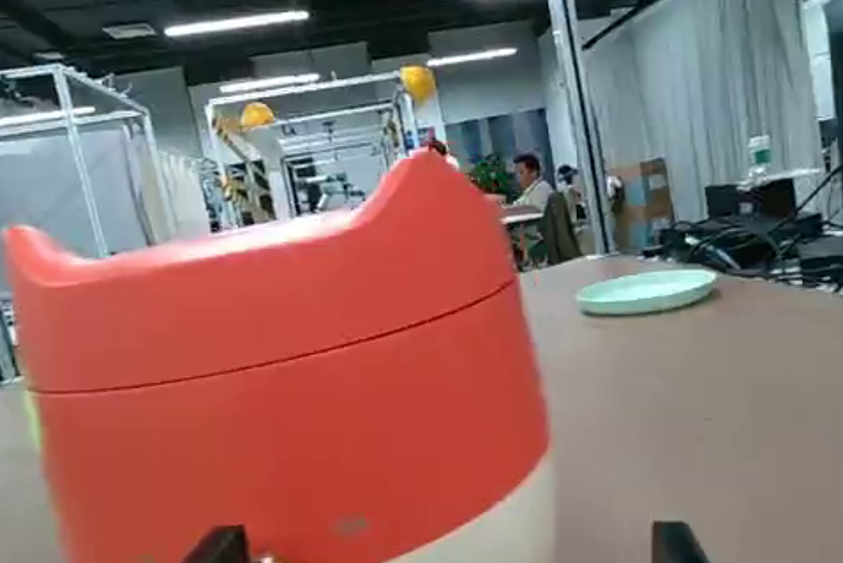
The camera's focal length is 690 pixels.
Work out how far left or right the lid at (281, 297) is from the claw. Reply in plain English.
The left/right gap between the gripper fingers and the lid at (281, 297) measures 4.6 centimeters to the left.
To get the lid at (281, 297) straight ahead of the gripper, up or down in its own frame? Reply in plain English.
In the end effector's frame, the vertical direction toward the lid at (281, 297) is up.
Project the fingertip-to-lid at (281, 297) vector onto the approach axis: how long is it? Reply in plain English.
The approach depth from the fingertips to the lid at (281, 297) is about 2.3 centimeters.
